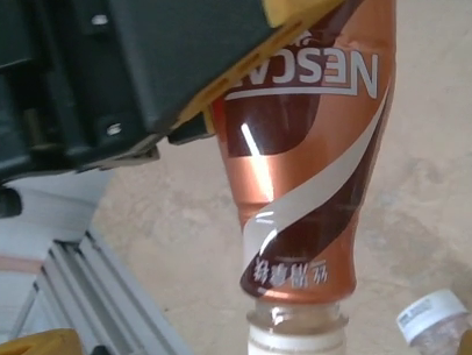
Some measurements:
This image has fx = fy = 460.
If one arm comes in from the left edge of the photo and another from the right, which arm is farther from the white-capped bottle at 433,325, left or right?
left
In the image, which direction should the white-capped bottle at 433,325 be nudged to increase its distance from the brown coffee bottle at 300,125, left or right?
right
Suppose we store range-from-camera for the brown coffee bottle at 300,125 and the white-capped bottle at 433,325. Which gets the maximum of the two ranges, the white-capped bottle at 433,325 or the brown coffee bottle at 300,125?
the white-capped bottle
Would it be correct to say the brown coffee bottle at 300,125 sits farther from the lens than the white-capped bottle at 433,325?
no
